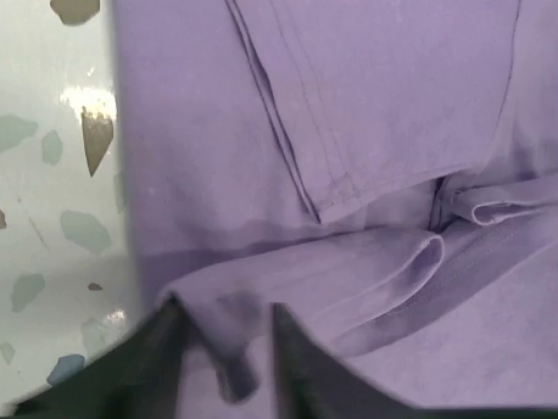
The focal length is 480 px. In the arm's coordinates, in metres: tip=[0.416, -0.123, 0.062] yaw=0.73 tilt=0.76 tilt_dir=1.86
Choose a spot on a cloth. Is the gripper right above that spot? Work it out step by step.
Cloth: at (349, 106)
Going straight down, the gripper lands at: (203, 290)
Error right in the image ≈ 0.067 m
Error up in the image ≈ 0.069 m
Image right, in the arm's axes = (cos(yaw), sin(yaw)) = (cos(0.73), sin(0.73)) = (0.745, 0.667)
Image up, in the arm's axes = (-sin(yaw), cos(yaw)) = (-0.667, 0.745)
Move = error right * image right + error up * image up = 0.067 * (0.745, 0.667) + 0.069 * (-0.667, 0.745) = (0.004, 0.096) m
Goal = tip + move = (0.416, -0.123) + (0.004, 0.096) = (0.420, -0.027) m
Distance to move = sqrt(0.004^2 + 0.096^2) = 0.096 m
Lined up (within 0.02 m)? 0.096 >= 0.02, so no
